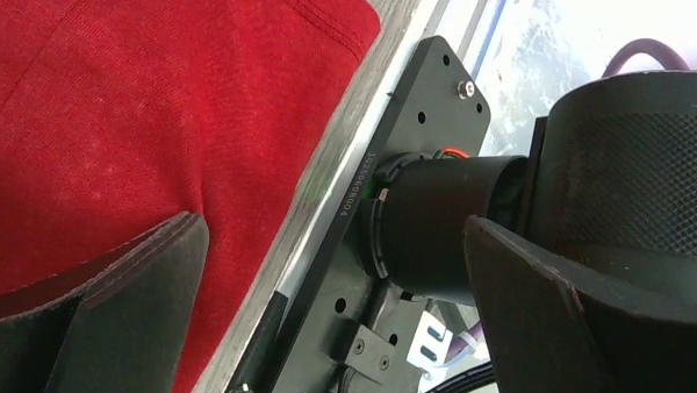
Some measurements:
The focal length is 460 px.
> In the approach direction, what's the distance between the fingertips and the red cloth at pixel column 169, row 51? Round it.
4 centimeters.
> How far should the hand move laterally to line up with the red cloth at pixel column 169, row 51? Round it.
Left: 5 centimeters.
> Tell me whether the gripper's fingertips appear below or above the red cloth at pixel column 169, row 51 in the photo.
Below.
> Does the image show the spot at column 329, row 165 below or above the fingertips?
Above.
